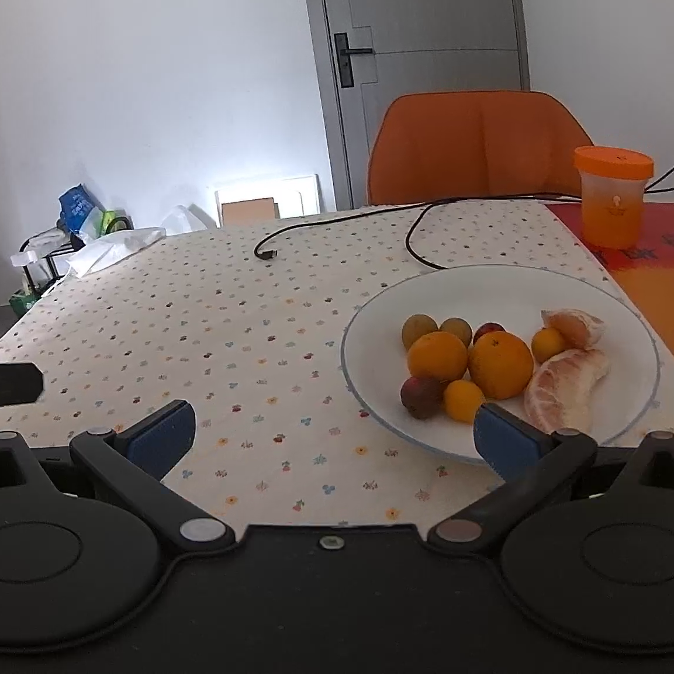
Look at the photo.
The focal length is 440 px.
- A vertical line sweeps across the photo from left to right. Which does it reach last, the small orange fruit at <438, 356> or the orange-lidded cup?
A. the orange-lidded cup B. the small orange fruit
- A
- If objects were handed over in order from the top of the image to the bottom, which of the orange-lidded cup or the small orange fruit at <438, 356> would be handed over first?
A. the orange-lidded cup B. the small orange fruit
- A
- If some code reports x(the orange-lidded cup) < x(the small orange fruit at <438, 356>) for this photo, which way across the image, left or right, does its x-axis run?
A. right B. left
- B
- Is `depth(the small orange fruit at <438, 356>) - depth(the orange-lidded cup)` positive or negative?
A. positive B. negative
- B
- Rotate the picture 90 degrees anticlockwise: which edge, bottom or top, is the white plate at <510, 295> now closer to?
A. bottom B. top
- B
